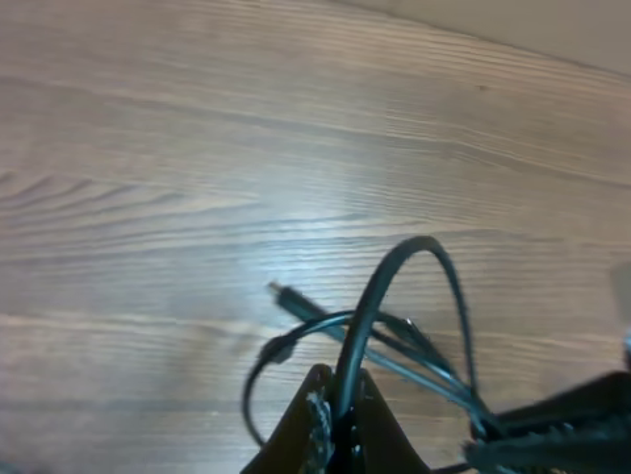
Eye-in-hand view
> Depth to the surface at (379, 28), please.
About 51.3 cm from the camera.
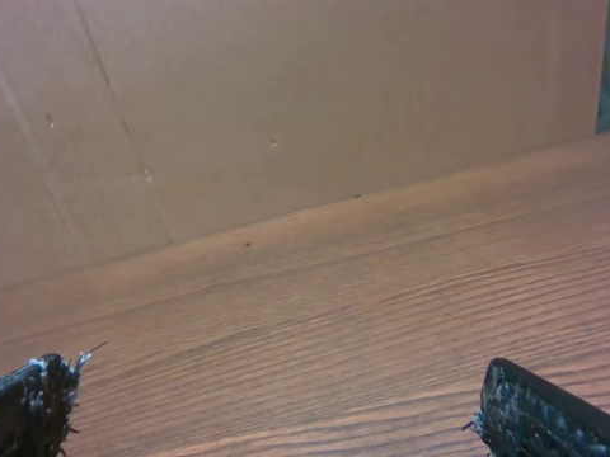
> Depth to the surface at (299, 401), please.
About 31.7 cm from the camera.
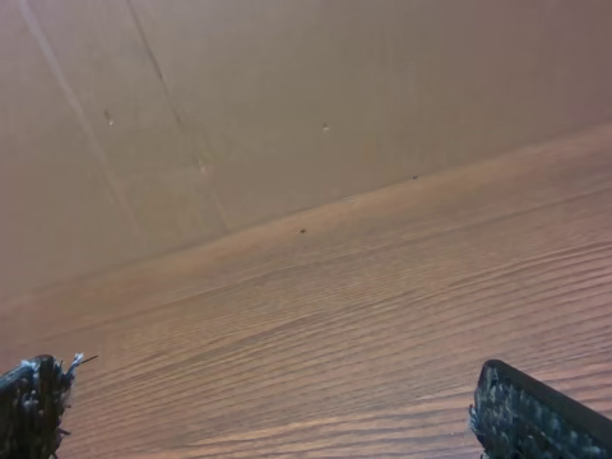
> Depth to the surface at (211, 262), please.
About 59.0 cm from the camera.
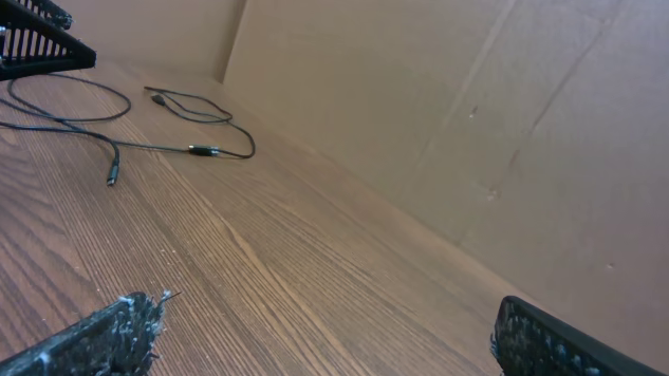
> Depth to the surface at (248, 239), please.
About 42.8 cm from the camera.
